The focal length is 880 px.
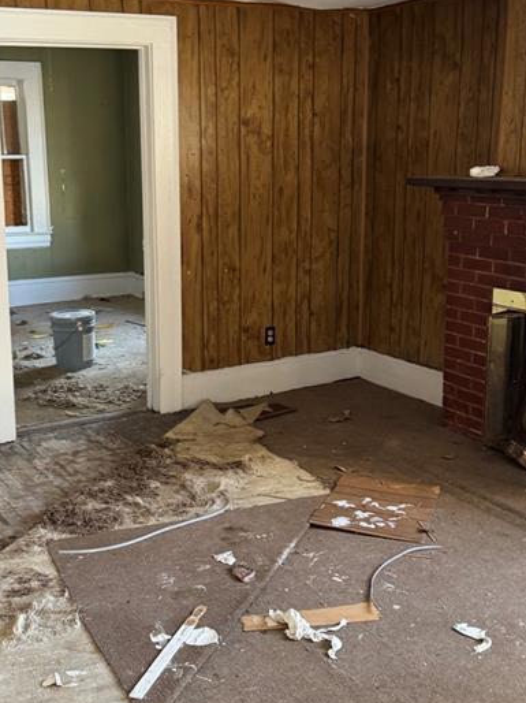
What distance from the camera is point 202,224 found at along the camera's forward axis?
512 cm

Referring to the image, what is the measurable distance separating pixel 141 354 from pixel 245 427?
1781 mm

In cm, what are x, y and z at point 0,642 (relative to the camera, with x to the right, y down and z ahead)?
(-83, 92, 280)

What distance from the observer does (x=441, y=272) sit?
511 cm

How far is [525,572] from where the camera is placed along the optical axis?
128 inches

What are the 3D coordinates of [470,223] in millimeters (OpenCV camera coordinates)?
(1067, -657, 4531)

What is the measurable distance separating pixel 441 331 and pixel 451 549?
1.94 m

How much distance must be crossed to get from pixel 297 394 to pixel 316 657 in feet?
9.38

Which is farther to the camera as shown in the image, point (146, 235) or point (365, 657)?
point (146, 235)

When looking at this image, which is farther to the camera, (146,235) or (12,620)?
(146,235)

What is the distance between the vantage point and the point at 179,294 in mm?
5100

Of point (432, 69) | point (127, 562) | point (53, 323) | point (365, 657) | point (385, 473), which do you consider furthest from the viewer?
point (53, 323)

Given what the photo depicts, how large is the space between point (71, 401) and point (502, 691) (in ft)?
11.1

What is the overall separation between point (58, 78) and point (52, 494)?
16.3ft

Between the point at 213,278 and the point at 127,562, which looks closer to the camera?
the point at 127,562

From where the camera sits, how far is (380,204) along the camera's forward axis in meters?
5.54

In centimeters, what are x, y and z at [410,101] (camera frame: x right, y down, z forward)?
(87, -147, 516)

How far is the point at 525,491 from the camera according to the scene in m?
3.97

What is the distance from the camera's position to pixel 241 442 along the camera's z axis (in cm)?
464

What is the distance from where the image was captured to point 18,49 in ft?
24.8

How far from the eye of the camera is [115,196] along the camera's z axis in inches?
328

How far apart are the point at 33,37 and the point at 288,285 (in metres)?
2.09

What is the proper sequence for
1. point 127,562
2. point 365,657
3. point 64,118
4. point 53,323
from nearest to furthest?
point 365,657, point 127,562, point 53,323, point 64,118
